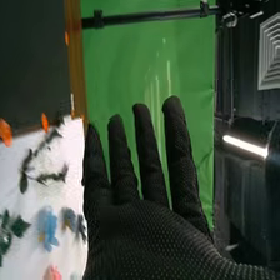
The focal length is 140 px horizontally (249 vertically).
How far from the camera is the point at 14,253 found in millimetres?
186

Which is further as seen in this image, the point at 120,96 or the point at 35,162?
the point at 120,96

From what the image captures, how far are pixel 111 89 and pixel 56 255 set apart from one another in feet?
3.56

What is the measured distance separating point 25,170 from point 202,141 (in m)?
1.53

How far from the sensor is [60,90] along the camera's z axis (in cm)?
32.6

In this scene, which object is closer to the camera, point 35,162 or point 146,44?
point 35,162

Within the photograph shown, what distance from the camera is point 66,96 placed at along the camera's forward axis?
0.35 m

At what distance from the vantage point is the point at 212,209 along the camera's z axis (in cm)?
160.1

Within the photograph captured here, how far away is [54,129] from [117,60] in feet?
3.48

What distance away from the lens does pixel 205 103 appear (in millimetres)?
1465

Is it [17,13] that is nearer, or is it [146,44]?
[17,13]

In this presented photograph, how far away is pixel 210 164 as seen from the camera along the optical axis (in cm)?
157.8

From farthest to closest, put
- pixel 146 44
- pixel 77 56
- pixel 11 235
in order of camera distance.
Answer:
pixel 146 44, pixel 77 56, pixel 11 235

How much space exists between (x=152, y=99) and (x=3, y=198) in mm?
1235

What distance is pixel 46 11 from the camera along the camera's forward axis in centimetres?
28.5

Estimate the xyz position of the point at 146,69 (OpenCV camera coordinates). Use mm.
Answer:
(51, -366, 1321)

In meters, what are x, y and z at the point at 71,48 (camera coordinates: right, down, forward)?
(-0.198, -0.146, 0.400)

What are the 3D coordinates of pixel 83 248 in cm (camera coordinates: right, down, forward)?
(-16.9, 17.8, 40.8)

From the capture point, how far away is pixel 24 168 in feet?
0.69

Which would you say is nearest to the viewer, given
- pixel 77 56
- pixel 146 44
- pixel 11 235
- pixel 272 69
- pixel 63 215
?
pixel 11 235

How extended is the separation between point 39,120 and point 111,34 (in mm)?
1130

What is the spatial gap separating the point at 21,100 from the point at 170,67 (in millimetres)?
1287

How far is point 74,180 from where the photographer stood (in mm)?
375
